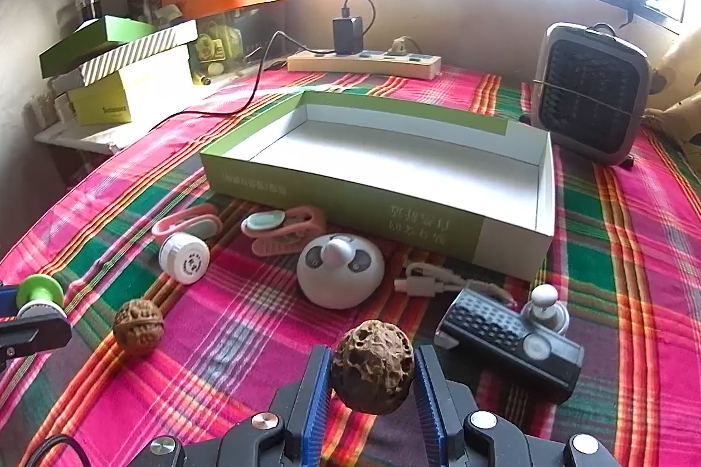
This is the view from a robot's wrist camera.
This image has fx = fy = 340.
- depth to the power strip: 46.8 cm
- the white round cap at <184, 256> camera depth: 17.3 cm
- distance between the brown pitted walnut at <373, 361> and the power strip at <366, 62>: 50.6 cm
- the brown pitted walnut at <373, 361> distance to camera: 10.4 cm
- width across the brown pitted walnut at <373, 361>: 2.7 cm
